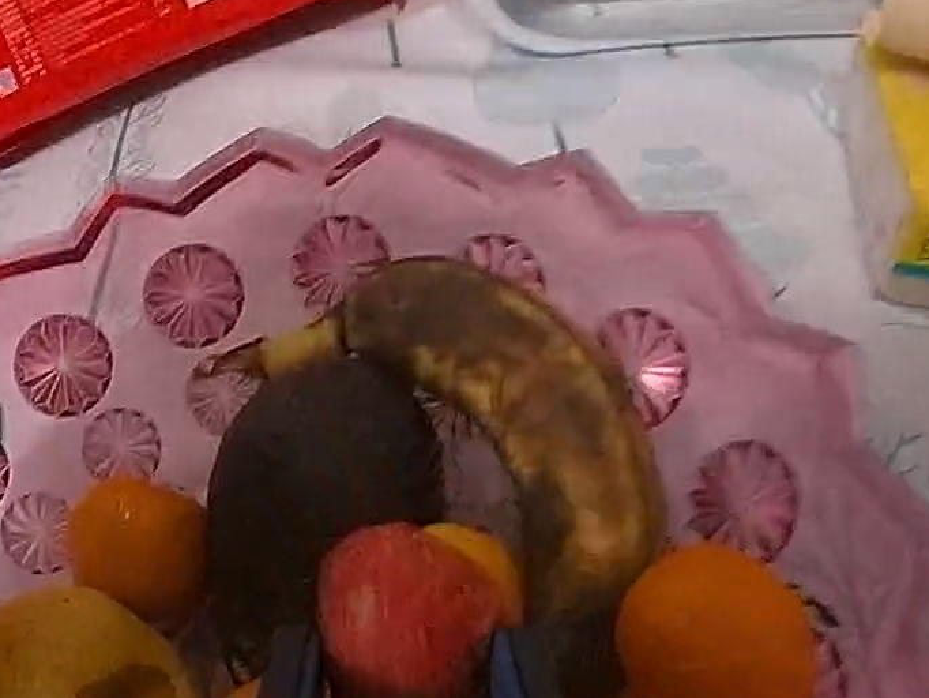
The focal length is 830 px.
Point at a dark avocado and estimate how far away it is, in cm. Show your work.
Location: (330, 450)
Endpoints: (208, 575), (415, 396)
Apparent span = sqrt((415 - 208)^2 + (575 - 396)^2) = 274 px
Physical span ≈ 6.3 cm
Distance = focal length * physical span / apparent span = 830 * 6.3 / 274 = 19.1 cm
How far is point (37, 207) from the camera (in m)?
0.34
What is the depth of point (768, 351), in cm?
16.9
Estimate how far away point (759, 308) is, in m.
0.17
